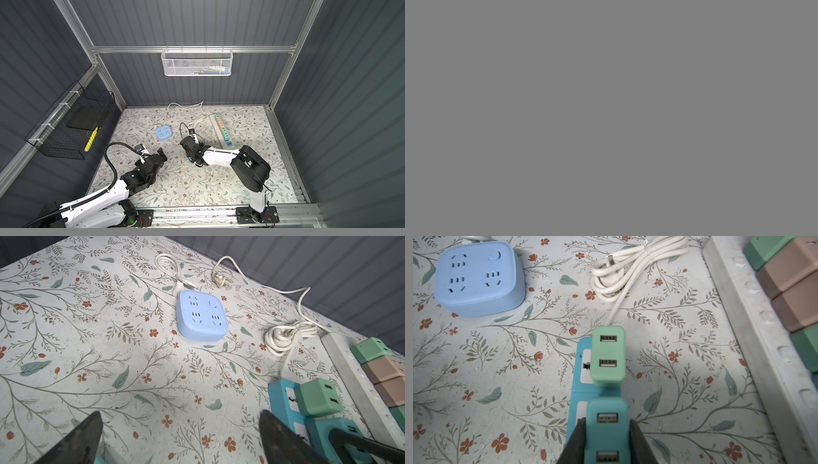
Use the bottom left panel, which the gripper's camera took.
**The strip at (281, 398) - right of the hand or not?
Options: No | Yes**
Yes

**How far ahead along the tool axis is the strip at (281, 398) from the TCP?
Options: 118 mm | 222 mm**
118 mm

